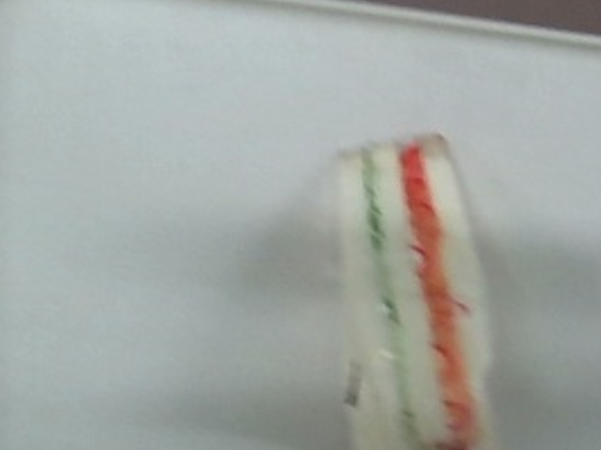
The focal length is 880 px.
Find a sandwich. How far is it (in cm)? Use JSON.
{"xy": [413, 307], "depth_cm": 36.2}
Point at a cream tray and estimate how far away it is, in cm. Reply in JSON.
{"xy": [133, 156], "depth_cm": 36.5}
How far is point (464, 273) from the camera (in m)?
0.375
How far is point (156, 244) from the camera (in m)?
0.375
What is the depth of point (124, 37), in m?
0.353
